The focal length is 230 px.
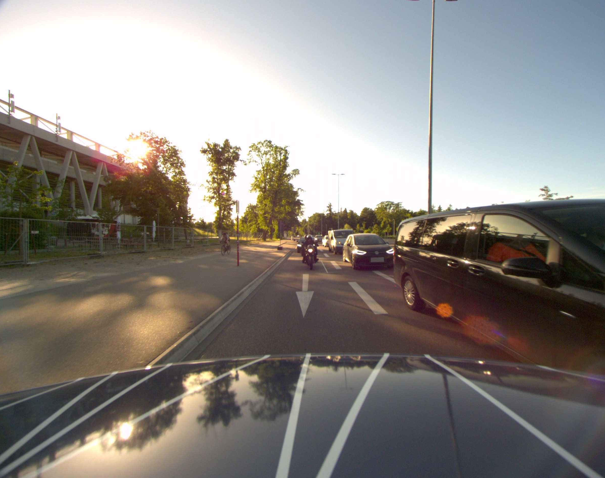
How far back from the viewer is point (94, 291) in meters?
6.49

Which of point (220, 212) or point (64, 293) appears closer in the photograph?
point (64, 293)

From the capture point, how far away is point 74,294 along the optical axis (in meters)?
6.15

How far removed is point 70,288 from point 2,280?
337 cm

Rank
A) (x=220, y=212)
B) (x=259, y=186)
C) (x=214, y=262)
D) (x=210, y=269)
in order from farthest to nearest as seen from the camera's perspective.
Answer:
(x=259, y=186)
(x=220, y=212)
(x=214, y=262)
(x=210, y=269)

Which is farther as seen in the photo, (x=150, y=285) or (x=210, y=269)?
(x=210, y=269)

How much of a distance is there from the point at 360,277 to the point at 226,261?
26.6ft

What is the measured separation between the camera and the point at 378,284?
734cm

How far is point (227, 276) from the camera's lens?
892cm

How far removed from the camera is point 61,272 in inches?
370

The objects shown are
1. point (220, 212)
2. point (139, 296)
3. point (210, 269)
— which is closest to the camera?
point (139, 296)

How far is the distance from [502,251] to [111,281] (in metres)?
10.3

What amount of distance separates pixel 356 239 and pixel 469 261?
8.39m

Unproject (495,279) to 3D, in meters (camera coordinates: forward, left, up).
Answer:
(2.40, -2.05, -0.42)

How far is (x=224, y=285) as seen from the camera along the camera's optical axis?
7.25 meters

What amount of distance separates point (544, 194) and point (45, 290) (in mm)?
40004

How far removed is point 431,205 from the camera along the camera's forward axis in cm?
1047

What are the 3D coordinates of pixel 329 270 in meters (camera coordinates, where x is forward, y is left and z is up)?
(10.70, -1.27, -1.47)

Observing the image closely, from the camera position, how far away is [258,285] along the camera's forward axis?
7781 mm

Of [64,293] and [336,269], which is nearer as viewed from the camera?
[64,293]

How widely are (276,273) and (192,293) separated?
462cm

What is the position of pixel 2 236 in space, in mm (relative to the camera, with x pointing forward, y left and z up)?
(14338, 17933, 172)

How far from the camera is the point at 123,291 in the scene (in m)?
6.48
